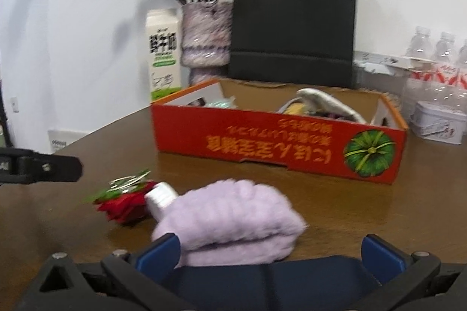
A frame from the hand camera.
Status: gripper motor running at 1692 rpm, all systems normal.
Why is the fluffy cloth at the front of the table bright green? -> It isn't green; the fluffy cloth is a pale lilac colour.
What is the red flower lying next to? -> The red flower is lying next to the fluffy lilac cloth on the table.
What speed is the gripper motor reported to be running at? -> 1692 rpm
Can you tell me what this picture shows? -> A brown table holds a fluffy lilac cloth, a red flower and an open red cardboard box with items inside, with a white carton and clear bottles in the background and parts of a gripper at the bottom edge.
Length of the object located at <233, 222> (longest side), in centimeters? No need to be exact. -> 10 cm, roughly.
